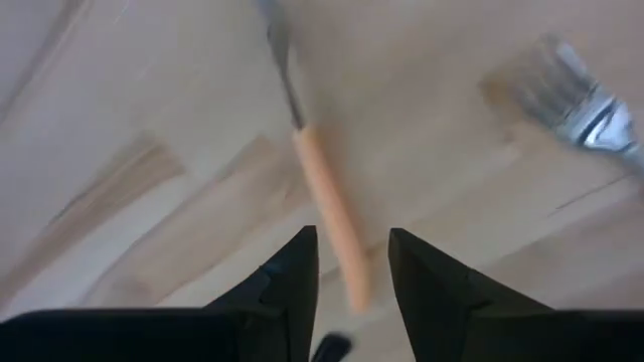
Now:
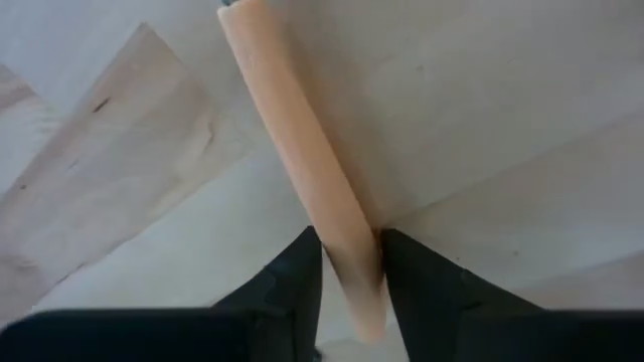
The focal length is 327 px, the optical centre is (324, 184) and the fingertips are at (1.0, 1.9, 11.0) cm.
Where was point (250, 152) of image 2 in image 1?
[308, 201]
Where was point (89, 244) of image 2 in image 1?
[191, 267]
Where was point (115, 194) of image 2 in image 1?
[219, 230]
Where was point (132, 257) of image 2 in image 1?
[219, 275]
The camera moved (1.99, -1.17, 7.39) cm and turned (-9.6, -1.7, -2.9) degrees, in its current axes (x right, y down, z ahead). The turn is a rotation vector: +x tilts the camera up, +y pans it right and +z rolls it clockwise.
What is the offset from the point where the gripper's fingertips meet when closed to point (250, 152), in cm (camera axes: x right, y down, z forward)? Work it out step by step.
Same point in image 1: (308, 201)
Lens distortion: small
Without the rotation = (308, 201) rotated by (9.6, 1.7, 2.9) degrees = (318, 145)
Shift in x = 318 − 250 = 68 px
Pixels from centre = 318 − 324 = -6 px
Depth = (focal length × move right − pixels from centre × move ahead) ÷ shift = (327 × 1.99 − (-6) × 7.39) ÷ 68 = (650.73 − (-44.34)) ÷ 68 = 695.07 ÷ 68 = 10.2 cm
Right of the camera = (x − centre x) × depth ÷ focal length = (250 − 324) × 10.2 ÷ 327 = -2.3 cm
Down from the camera = (y − centre y) × depth ÷ focal length = (152 − 184) × 10.2 ÷ 327 = -1.0 cm
Offset = (right, down, depth) − fingertips = (-2.3, -1.0, 10.2) − (1.0, 1.9, 11.0) = (-3.3, -2.9, -0.8) cm
Between the fingers? no
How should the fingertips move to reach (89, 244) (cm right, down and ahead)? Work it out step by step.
Same point in image 1: (191, 267)
Lens distortion: small
Without the rotation = (191, 267) rotated by (9.6, 1.7, 2.9) degrees = (203, 204)
Shift in x = 203 − 89 = 114 px
Pixels from centre = 203 − 324 = -121 px
Depth = (focal length × move right − pixels from centre × move ahead) ÷ shift = (327 × 1.99 − (-121) × 7.39) ÷ 114 = (650.73 − (-894.19)) ÷ 114 = 1544.92 ÷ 114 = 13.6 cm
Right of the camera ≈ -10.0 cm
Down from the camera ≈ 2.5 cm
Offset = (right, down, depth) − fingertips = (-10.0, 2.5, 13.6) − (1.0, 1.9, 11.0) = (-11.0, 0.6, 2.6) cm
Between the fingers? no
